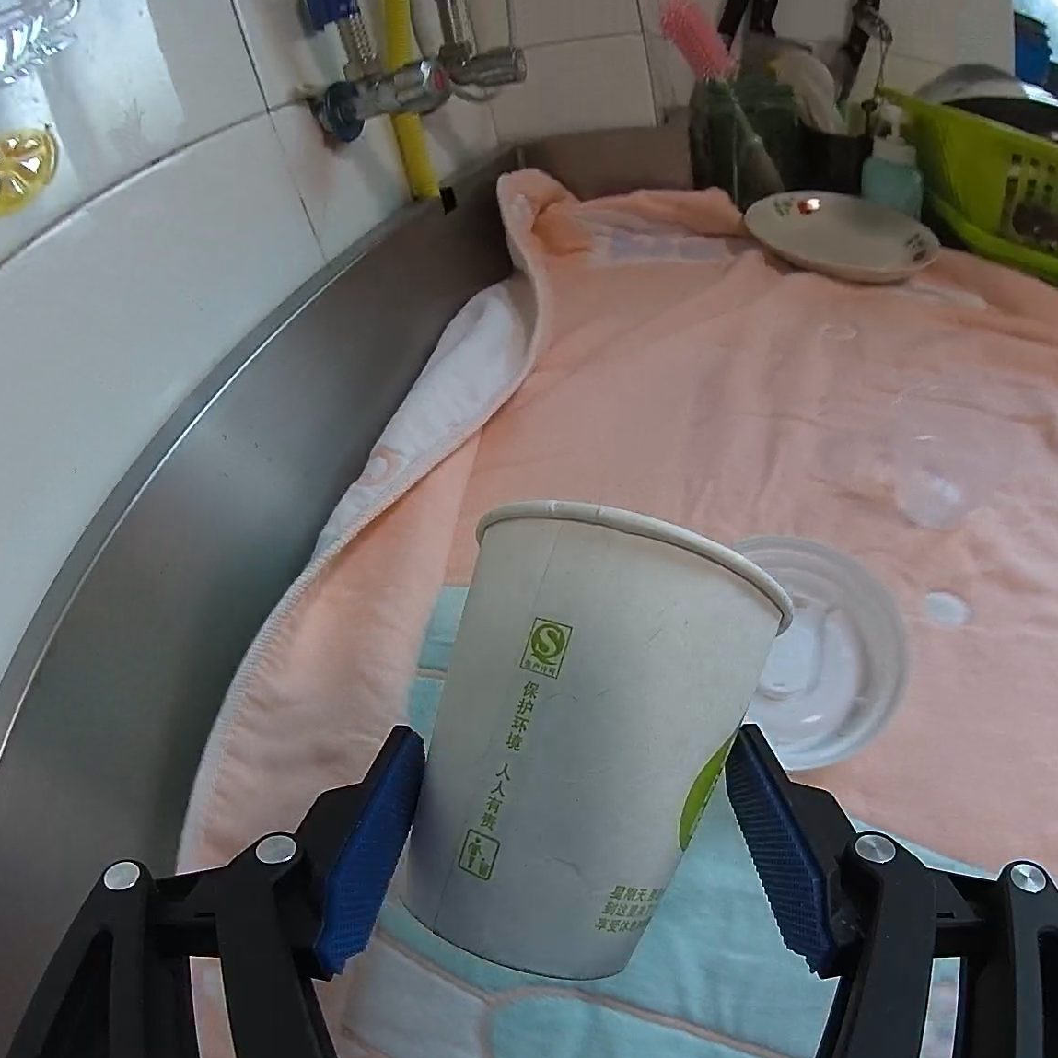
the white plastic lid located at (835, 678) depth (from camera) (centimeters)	20.0
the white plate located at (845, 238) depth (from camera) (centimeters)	41.7
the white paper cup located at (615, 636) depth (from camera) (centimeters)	9.3
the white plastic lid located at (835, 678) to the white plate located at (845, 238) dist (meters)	0.453
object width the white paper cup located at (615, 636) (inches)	2.1
